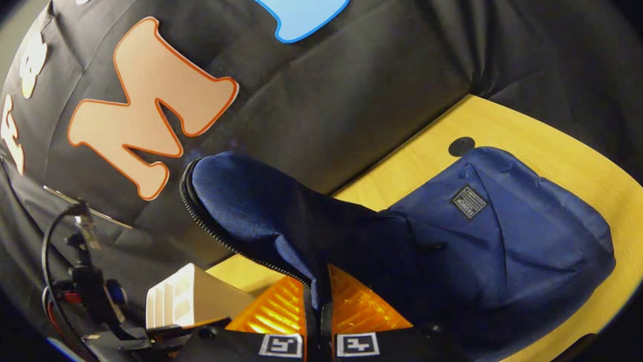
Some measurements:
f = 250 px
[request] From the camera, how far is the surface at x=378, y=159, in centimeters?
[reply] ~52.6 cm
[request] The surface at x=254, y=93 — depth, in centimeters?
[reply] ~39.4 cm
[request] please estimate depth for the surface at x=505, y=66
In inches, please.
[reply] ~15.5 in
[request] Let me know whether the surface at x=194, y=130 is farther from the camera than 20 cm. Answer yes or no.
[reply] yes
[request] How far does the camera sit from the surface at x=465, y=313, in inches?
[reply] ~7.1 in
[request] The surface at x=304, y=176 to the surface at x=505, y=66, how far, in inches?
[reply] ~23.4 in
